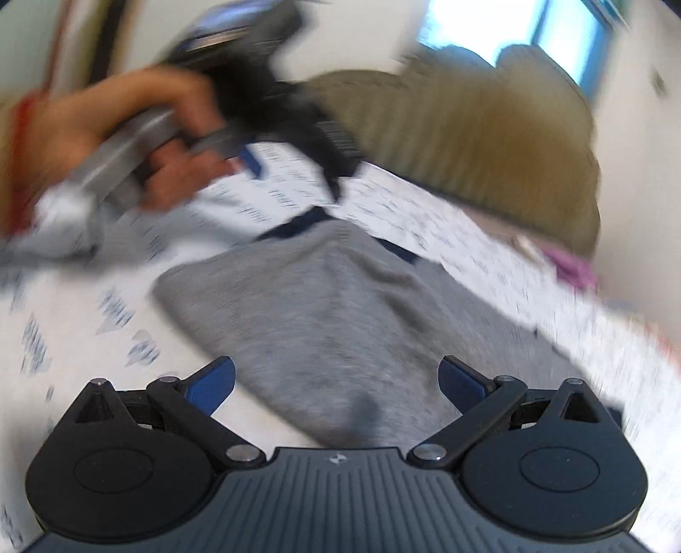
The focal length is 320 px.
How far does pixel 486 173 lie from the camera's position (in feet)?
3.613

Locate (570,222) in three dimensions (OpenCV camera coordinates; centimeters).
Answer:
(128.3, -35.0, 139.7)

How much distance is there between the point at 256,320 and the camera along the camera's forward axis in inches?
8.22

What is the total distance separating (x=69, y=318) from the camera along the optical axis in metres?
0.146

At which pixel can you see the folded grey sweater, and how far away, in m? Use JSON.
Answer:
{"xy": [324, 306], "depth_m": 0.249}

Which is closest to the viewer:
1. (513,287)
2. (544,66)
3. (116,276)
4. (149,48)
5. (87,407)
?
(87,407)

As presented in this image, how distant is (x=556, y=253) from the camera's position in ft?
3.071

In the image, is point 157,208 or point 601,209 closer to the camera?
point 157,208

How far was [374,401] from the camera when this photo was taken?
0.191m

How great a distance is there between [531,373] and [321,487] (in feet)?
0.882

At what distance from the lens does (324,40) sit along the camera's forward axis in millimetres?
742

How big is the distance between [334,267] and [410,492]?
253 millimetres

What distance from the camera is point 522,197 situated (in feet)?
3.979

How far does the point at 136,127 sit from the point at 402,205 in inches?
20.48

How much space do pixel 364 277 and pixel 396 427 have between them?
0.155 meters

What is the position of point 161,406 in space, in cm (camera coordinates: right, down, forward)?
(-4.7, 3.2, 7.0)

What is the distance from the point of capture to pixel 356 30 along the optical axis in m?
0.743

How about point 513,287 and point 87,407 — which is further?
point 513,287
